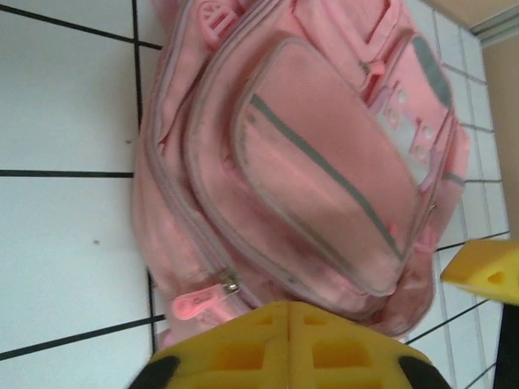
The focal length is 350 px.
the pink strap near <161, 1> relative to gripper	left: 0.10 m, then up: 0.09 m, then forward: 0.24 m
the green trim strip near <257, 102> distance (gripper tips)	0.19 m
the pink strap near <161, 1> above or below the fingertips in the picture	above
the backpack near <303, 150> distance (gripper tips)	0.19 m
